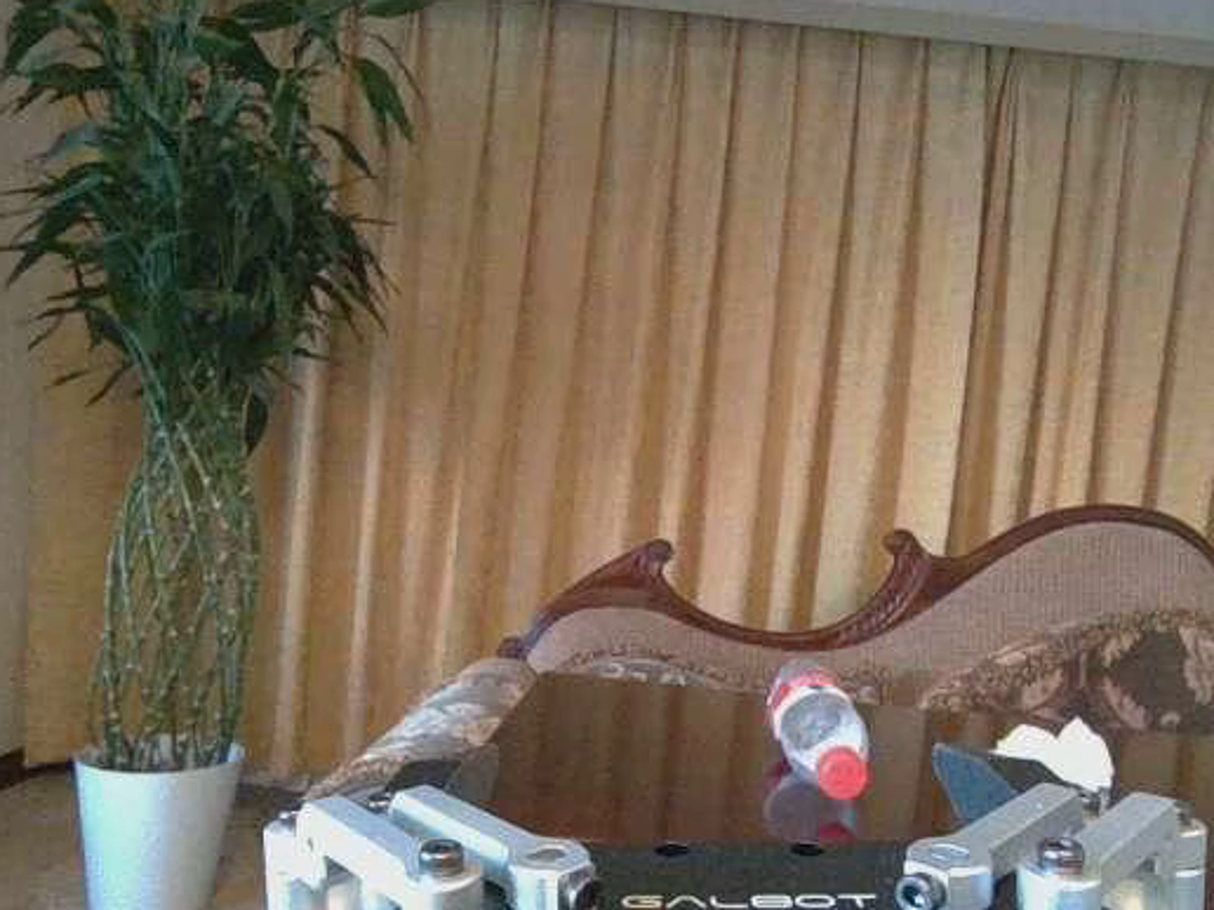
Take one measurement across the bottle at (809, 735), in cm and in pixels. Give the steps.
Actual span: about 6.1 cm
Opposite edges: (781, 749), (855, 713)
Apparent span = sqrt((855 - 781)^2 + (749 - 713)^2) = 82 px
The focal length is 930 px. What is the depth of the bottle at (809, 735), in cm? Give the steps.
Distance = focal length * actual span / apparent span = 930 * 6.1 / 82 = 69.2 cm
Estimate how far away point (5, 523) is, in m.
2.54
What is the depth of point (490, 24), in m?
2.59
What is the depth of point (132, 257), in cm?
183.0
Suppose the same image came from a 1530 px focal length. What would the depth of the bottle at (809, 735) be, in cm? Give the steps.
Distance = focal length * actual span / apparent span = 1530 * 6.1 / 82 = 113.8 cm
